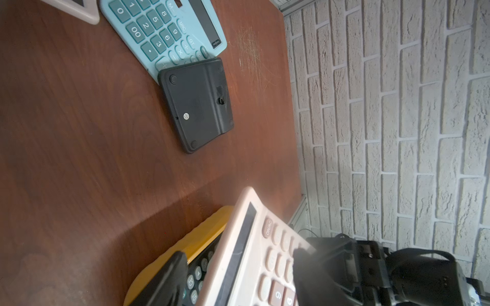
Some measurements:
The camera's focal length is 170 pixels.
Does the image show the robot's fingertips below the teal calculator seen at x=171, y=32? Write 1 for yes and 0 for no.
1
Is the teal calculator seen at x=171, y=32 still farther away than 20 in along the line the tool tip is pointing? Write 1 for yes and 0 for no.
0
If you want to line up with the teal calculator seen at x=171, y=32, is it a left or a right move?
left
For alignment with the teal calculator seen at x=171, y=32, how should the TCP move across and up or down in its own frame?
3.8 in to the left, 5.0 in up
